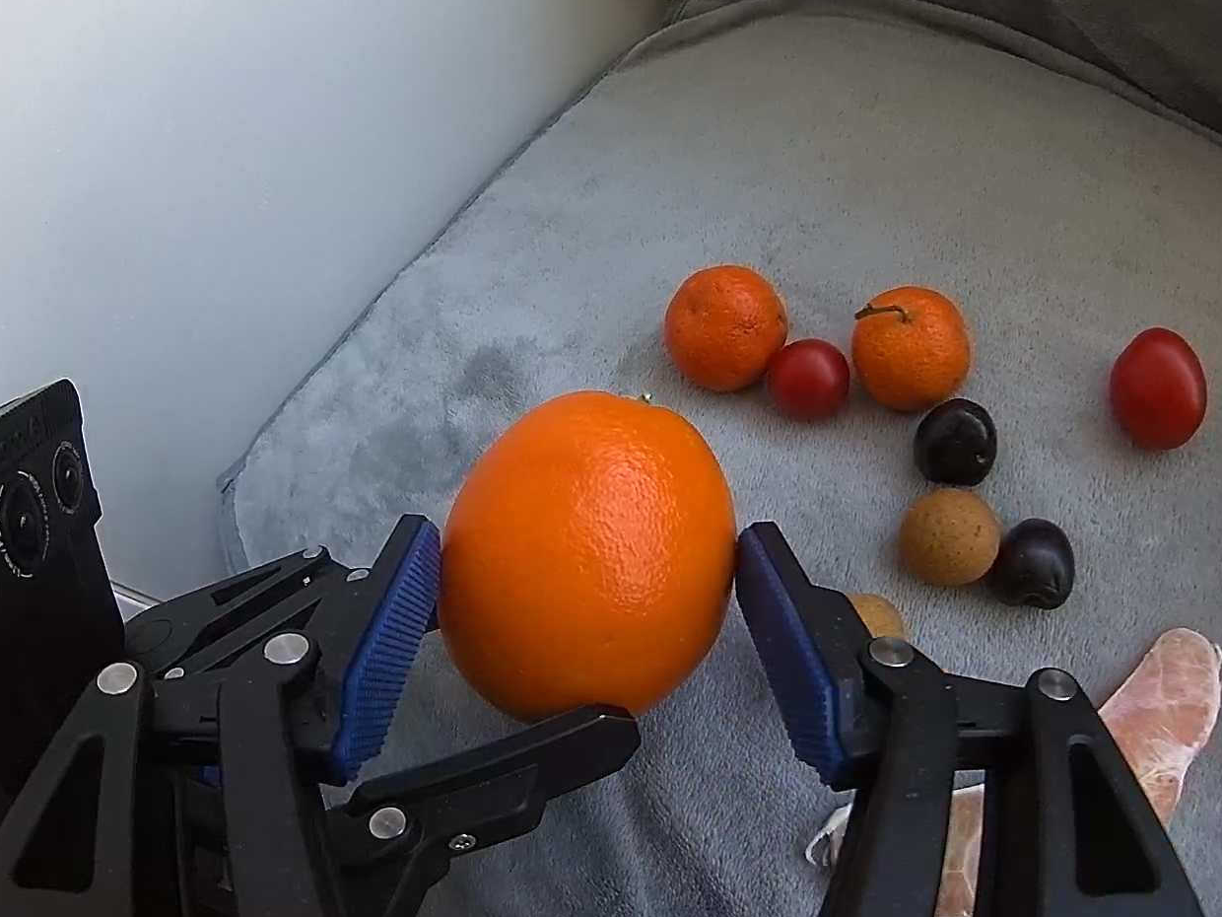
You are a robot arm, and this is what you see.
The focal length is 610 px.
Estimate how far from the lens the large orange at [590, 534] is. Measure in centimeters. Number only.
10.3

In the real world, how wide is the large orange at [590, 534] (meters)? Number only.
0.057

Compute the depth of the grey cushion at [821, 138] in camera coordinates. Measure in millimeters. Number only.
235

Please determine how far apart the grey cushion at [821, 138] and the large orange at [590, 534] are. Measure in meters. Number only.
0.212

